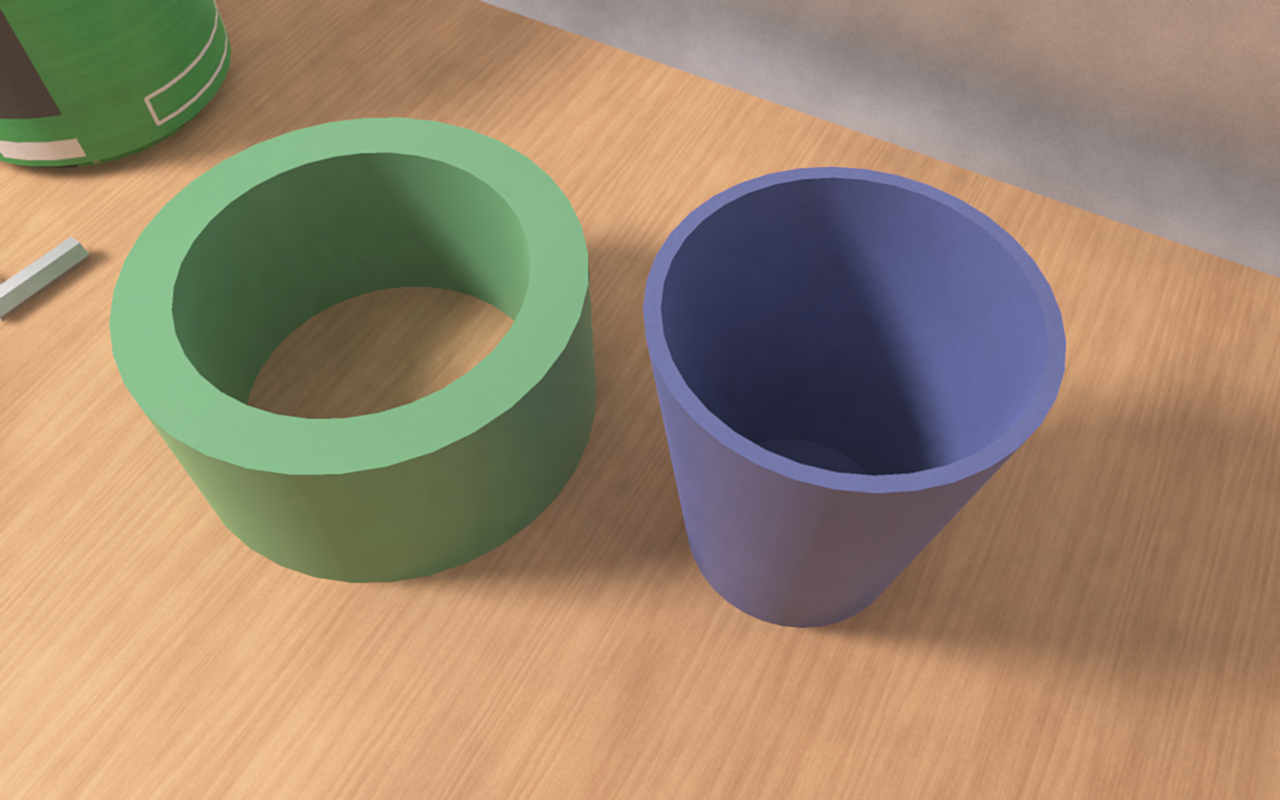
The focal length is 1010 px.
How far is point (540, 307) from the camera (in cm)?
21.3
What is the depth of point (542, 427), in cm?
21.4
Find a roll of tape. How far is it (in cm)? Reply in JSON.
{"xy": [323, 252], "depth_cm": 26.0}
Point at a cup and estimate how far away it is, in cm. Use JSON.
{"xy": [840, 379], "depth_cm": 22.8}
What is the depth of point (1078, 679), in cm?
21.6
